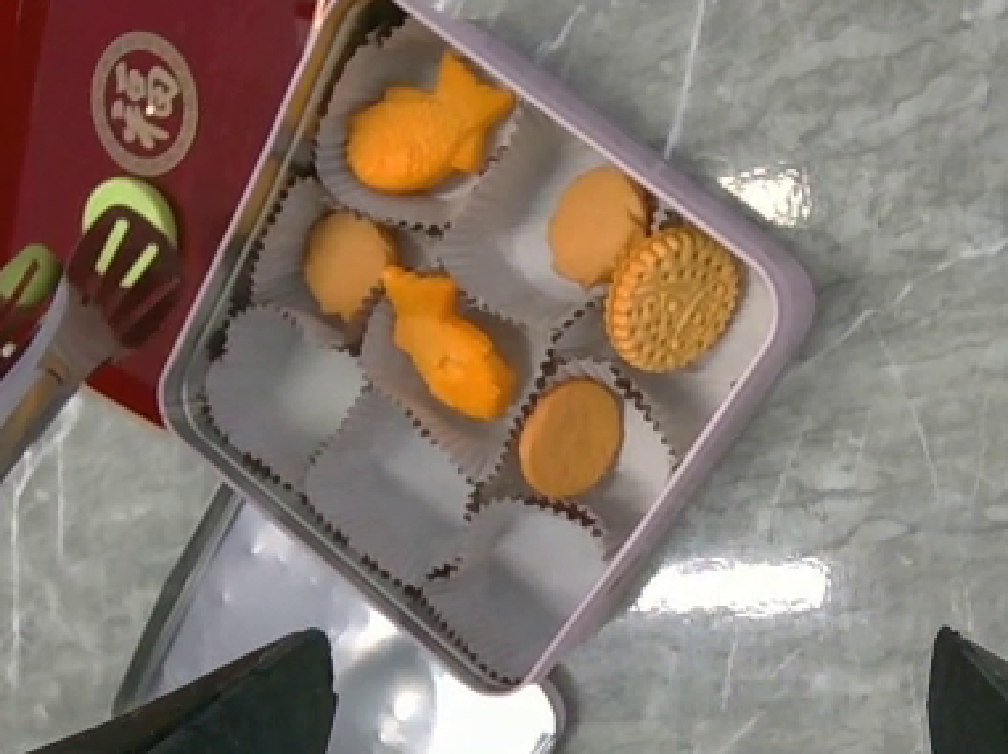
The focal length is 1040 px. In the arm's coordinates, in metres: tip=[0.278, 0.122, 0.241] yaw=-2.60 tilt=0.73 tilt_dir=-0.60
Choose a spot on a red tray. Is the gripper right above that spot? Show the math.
Red tray: pixel (130, 35)
Where the gripper would land: (882, 444)
Offset right in the image: about -0.309 m
Offset up in the image: about 0.156 m
Image right, in the arm's axes = (cos(yaw), sin(yaw)) = (cos(-2.60), sin(-2.60)) = (-0.857, -0.516)
Image up, in the arm's axes = (-sin(yaw), cos(yaw)) = (0.516, -0.857)
Move = offset right * image right + offset up * image up = -0.309 * (-0.857, -0.516) + 0.156 * (0.516, -0.857) = (0.345, 0.026) m
New position = tip + move = (0.278, 0.122) + (0.345, 0.026) = (0.623, 0.148) m
Length of the move = sqrt(0.345^2 + 0.026^2) = 0.346 m
Lined up (within 0.02 m)? 0.346 >= 0.02, so no
